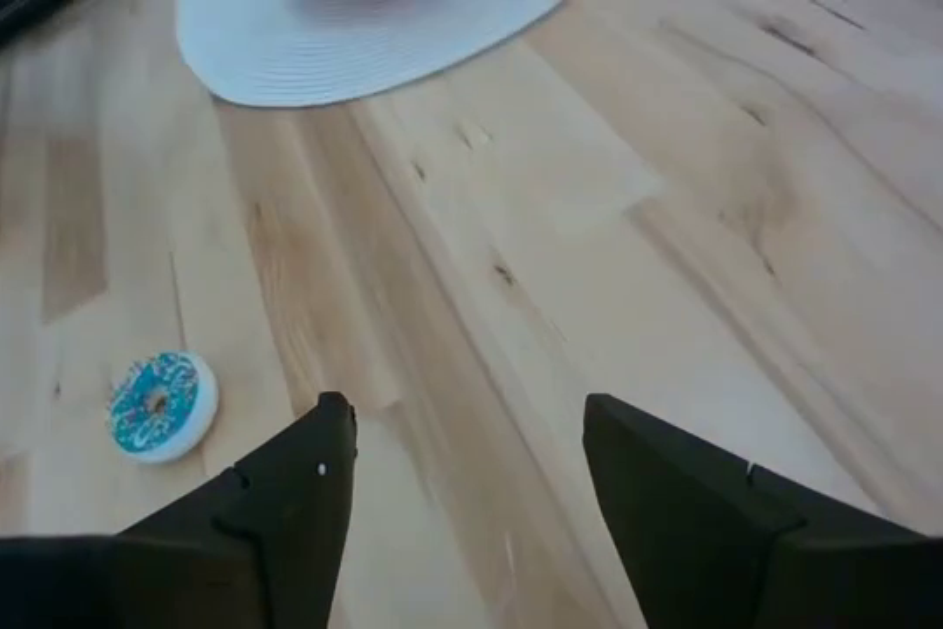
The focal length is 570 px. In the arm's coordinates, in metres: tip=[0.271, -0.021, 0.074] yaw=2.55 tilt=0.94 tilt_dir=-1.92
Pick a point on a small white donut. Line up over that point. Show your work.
Small white donut: at (165, 399)
Spot straight below the gripper: (539, 515)
Gap right in the image ≈ -0.147 m
Gap up in the image ≈ 0.053 m
Image right, in the arm's axes = (cos(yaw), sin(yaw)) = (cos(2.55), sin(2.55)) = (-0.830, 0.558)
Image up, in the arm's axes = (-sin(yaw), cos(yaw)) = (-0.558, -0.830)
Move = gap right × image right + gap up × image up = -0.147 × (-0.830, 0.558) + 0.053 × (-0.558, -0.830) = (0.092, -0.126) m
Target = tip + move = (0.271, -0.021) + (0.092, -0.126) = (0.363, -0.147) m
Length of the move = √(0.092² + (-0.126)²) = 0.156 m
Lined up before moving (within 0.02 m)? 0.156 ≥ 0.02, so no
